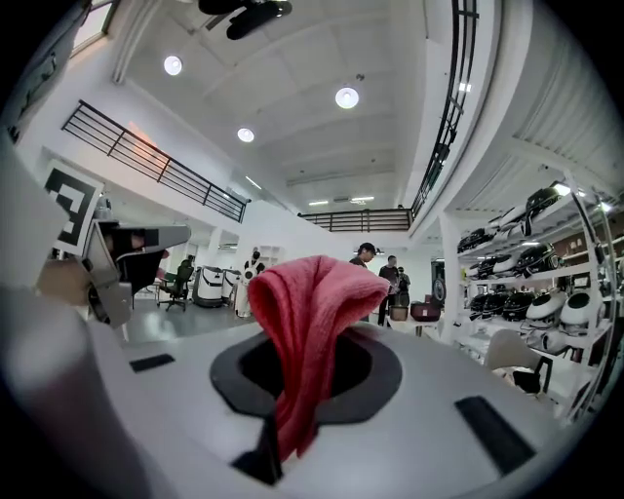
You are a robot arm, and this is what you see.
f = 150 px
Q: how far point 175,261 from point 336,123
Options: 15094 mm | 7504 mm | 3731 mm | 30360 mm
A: 7504 mm
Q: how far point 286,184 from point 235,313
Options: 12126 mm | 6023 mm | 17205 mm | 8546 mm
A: 6023 mm
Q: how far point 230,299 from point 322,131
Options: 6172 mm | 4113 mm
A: 6172 mm
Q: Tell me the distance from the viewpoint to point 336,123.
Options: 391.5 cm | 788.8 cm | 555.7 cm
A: 391.5 cm
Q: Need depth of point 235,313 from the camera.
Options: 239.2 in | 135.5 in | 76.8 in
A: 135.5 in
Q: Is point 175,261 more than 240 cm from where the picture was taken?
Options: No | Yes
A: Yes
